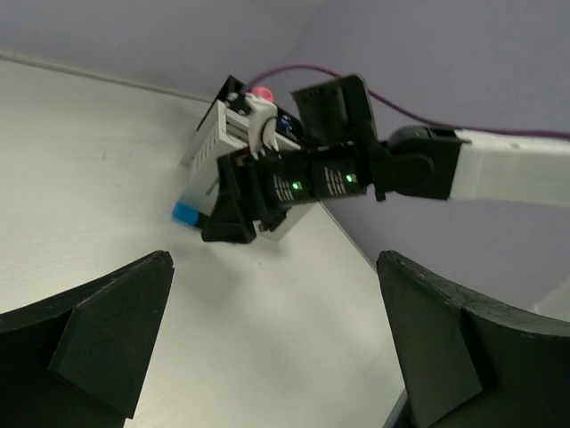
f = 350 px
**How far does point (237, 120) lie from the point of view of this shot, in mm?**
about 536 mm

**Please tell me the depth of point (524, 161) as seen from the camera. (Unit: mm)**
about 302 mm

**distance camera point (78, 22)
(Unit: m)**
about 0.53 m

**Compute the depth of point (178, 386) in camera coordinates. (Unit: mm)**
about 334 mm

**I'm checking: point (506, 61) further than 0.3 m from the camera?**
yes

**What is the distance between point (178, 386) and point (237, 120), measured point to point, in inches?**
about 15 in

